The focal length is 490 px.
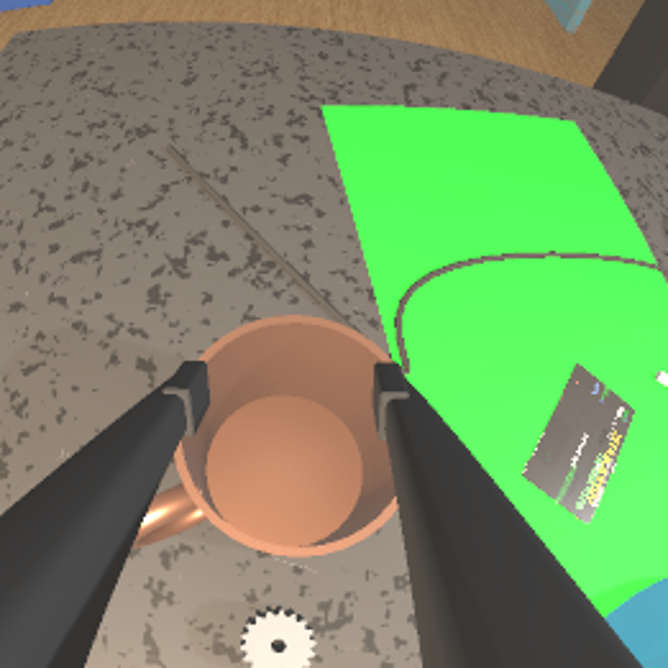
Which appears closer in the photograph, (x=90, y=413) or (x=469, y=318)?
(x=90, y=413)

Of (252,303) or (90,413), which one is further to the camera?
(252,303)

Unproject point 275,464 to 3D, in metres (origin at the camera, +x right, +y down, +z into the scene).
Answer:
(-0.028, 0.062, 0.225)

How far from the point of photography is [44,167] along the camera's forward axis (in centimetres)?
28.5

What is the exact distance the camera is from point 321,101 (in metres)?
0.348

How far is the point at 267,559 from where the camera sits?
0.209 meters

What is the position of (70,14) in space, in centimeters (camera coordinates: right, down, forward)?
(-119.2, -144.4, 164.7)

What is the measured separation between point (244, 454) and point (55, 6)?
2.510m

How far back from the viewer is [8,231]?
0.854 ft

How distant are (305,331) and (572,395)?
0.184 m

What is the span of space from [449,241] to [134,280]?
0.637ft

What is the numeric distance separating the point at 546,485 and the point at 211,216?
25.0 cm

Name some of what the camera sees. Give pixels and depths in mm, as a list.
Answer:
- card [579, 444]: 255 mm
- gear [270, 630]: 176 mm
- mug [282, 444]: 230 mm

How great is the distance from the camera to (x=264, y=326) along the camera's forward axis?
16.6 cm

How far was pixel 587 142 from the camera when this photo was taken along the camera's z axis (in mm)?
388

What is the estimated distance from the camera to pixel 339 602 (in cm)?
20.4

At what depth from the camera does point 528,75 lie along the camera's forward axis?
422 mm
